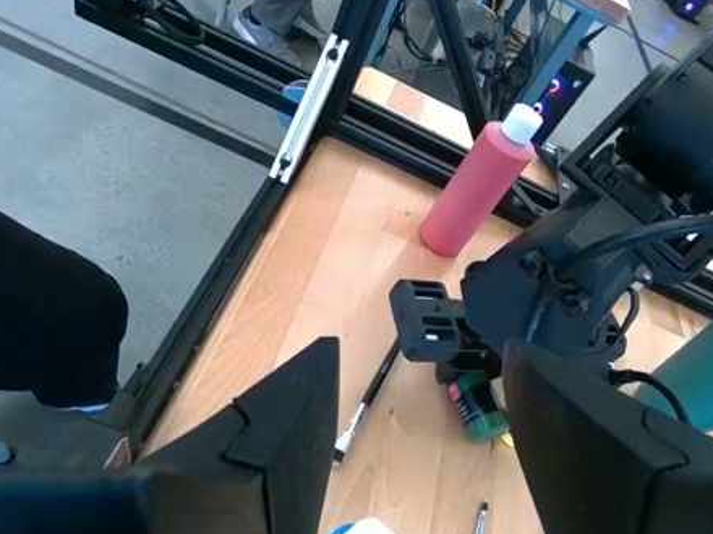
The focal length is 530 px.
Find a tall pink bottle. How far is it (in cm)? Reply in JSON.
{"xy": [501, 154], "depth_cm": 44.4}
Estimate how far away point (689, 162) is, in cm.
24.0
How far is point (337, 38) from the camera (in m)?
0.509
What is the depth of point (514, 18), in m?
2.628
